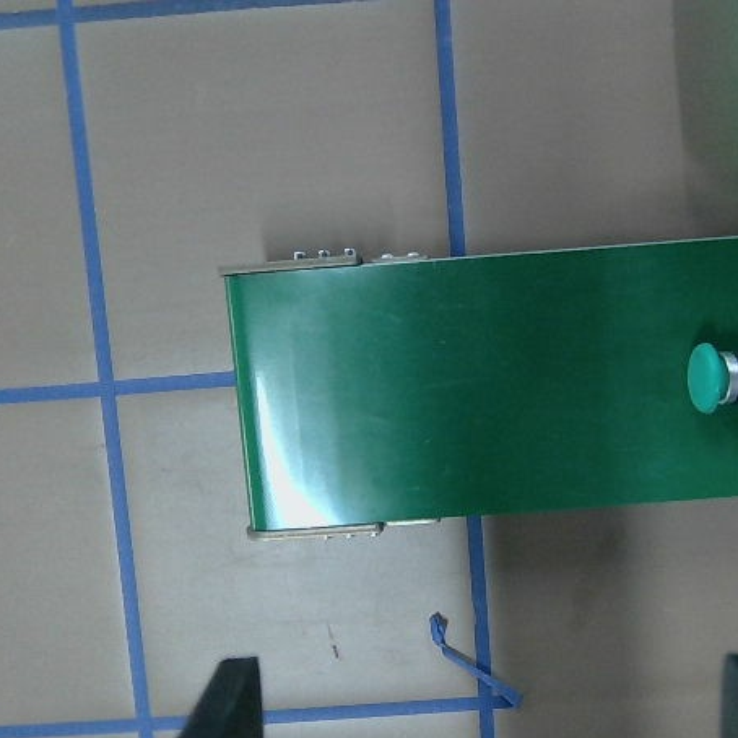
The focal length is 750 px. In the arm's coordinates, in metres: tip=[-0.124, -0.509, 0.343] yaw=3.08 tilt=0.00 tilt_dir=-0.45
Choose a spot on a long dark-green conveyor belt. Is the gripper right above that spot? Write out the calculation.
Long dark-green conveyor belt: at (503, 382)
Where the gripper would land: (460, 443)
Gap right in the image ≈ 0.025 m
Gap up in the image ≈ 0.036 m
Image right, in the arm's axes = (cos(yaw), sin(yaw)) = (cos(3.08), sin(3.08)) = (-0.998, 0.062)
Image up, in the arm's axes = (-sin(yaw), cos(yaw)) = (-0.062, -0.998)
Move = gap right · image right + gap up · image up = 0.025 · (-0.998, 0.062) + 0.036 · (-0.062, -0.998) = (-0.027, -0.034) m
Target = tip + move = (-0.124, -0.509) + (-0.027, -0.034) = (-0.151, -0.543) m
Distance to move = √((-0.027)² + (-0.034)²) = 0.043 m
Lined up (within 0.02 m)? 0.043 ≥ 0.02, so no
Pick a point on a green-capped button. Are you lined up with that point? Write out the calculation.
Green-capped button: at (709, 374)
Where the gripper would land: (460, 443)
Gap right in the image ≈ 0.135 m
Gap up in the image ≈ 0.040 m
Image right, in the arm's axes = (cos(yaw), sin(yaw)) = (cos(3.08), sin(3.08)) = (-0.998, 0.062)
Image up, in the arm's axes = (-sin(yaw), cos(yaw)) = (-0.062, -0.998)
Move = gap right · image right + gap up · image up = 0.135 · (-0.998, 0.062) + 0.040 · (-0.062, -0.998) = (-0.137, -0.032) m
Target = tip + move = (-0.124, -0.509) + (-0.137, -0.032) = (-0.261, -0.541) m
Distance to move = √((-0.137)² + (-0.032)²) = 0.141 m
Lined up (within 0.02 m)? 0.141 ≥ 0.02, so no
